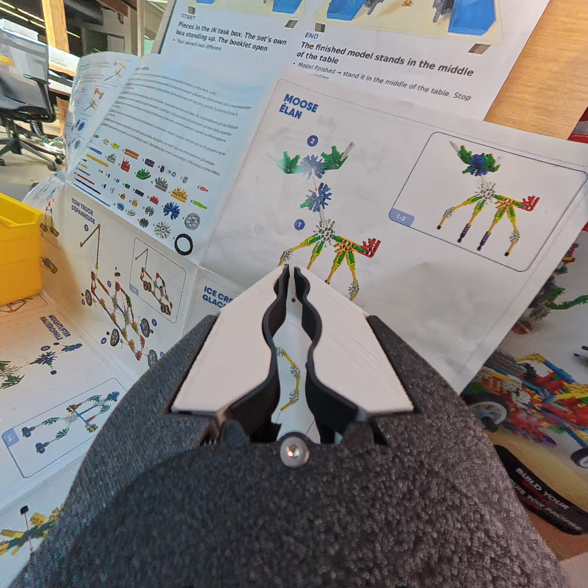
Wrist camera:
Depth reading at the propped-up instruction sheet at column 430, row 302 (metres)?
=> ~0.137 m
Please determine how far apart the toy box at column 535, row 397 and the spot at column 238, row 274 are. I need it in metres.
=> ~0.240 m
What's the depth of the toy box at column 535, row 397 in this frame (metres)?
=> ~0.187 m
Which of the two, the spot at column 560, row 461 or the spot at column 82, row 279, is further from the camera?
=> The spot at column 82, row 279
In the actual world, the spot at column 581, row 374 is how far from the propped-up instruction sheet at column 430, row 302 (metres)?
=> ~0.134 m
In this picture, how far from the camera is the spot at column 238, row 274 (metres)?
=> ~0.175 m
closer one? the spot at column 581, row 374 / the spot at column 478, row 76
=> The spot at column 478, row 76
